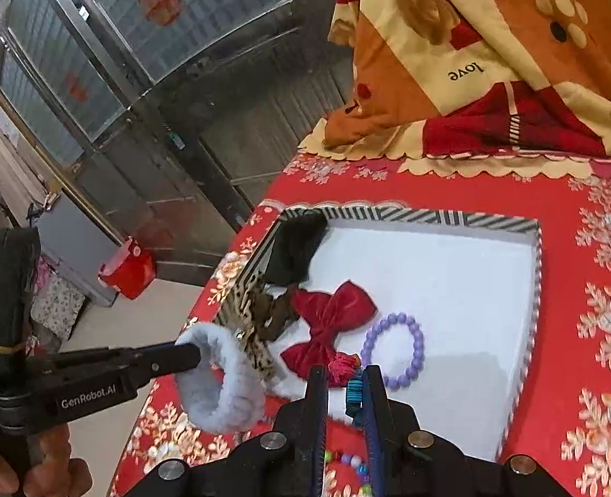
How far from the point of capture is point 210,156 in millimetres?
1223

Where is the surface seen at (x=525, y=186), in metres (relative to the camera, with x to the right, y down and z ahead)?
(0.268, -0.087, 0.342)

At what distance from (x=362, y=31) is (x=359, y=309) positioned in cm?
47.9

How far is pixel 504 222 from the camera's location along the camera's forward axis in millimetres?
285

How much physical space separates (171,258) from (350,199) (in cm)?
212.2

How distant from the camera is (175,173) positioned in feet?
4.161

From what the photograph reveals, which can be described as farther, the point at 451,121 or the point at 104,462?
the point at 104,462

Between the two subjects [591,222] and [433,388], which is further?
[591,222]

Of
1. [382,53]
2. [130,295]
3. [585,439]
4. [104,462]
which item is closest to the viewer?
[585,439]

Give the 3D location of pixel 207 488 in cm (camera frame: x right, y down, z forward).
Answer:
(-2.4, 5.2, 5.8)

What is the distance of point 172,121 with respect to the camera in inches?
45.01

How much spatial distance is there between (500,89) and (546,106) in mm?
76

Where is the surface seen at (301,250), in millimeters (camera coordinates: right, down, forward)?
(-5, 2, 403)

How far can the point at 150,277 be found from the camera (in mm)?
2395

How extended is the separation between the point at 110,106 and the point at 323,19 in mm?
974

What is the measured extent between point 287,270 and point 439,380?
21.2cm

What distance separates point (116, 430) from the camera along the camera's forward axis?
149.8 cm

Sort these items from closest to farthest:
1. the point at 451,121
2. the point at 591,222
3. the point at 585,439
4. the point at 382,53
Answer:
the point at 585,439 < the point at 591,222 < the point at 451,121 < the point at 382,53

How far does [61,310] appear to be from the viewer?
2606 millimetres

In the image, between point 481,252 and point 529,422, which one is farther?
point 481,252

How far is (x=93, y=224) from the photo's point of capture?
241.0 centimetres

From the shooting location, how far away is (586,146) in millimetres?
316

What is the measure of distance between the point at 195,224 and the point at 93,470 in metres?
1.630
